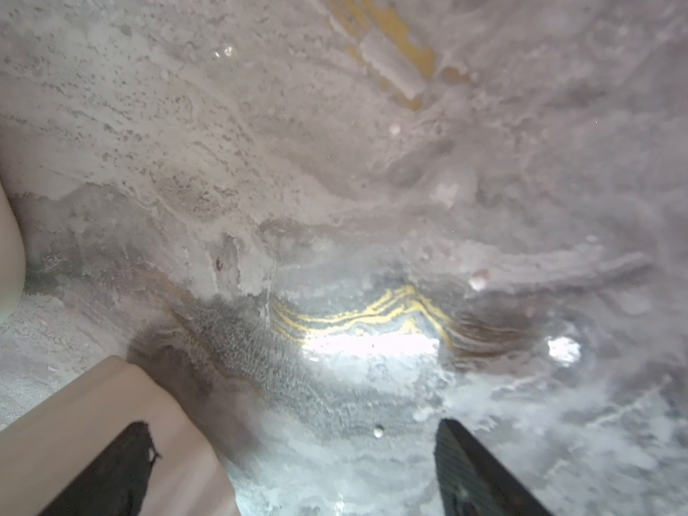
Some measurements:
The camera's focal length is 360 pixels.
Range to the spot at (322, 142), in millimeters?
approx. 102 millimeters
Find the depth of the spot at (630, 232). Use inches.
approx. 3.7 inches
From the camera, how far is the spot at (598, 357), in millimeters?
approx. 106 millimeters
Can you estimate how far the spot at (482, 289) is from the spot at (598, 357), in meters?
approx. 0.032 meters
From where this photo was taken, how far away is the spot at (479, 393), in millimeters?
approx. 118 millimeters
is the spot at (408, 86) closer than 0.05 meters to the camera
nope
